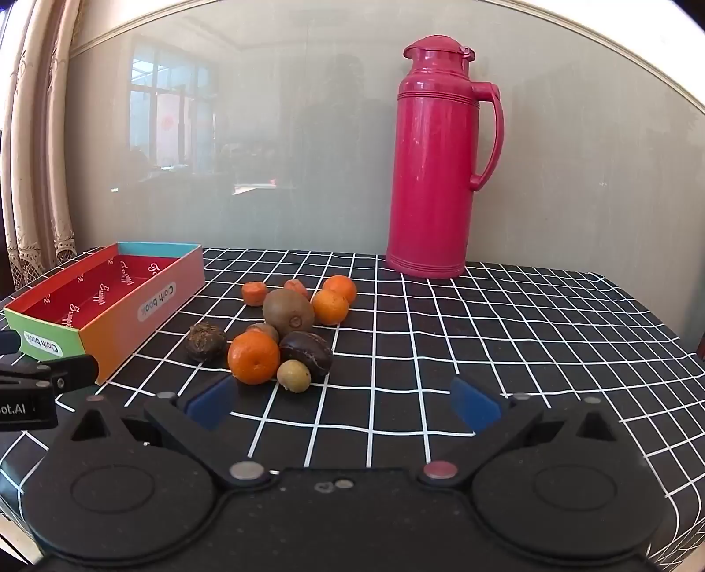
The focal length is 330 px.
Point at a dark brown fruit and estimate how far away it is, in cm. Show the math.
Pixel: (306, 352)
Edges: (283, 338), (331, 365)
Span in pixels = √((331 - 283)² + (365 - 338)²) = 55 px
Real span ≈ 4.4 cm
Depth = focal length × real span / span in pixels = 330 × 4.4 / 55 = 26.4 cm
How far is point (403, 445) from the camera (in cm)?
20.5
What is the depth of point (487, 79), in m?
0.453
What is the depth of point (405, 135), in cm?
43.8
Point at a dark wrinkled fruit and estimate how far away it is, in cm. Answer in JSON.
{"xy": [205, 342], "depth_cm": 27.2}
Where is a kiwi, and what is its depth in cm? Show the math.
Pixel: (288, 310)
Edges: (263, 316), (312, 306)
Span in pixels = √((312 - 263)² + (316 - 306)²) = 50 px
Real span ≈ 4.8 cm
Depth = focal length × real span / span in pixels = 330 × 4.8 / 50 = 31.7 cm
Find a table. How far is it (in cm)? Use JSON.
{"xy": [551, 335], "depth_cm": 34.0}
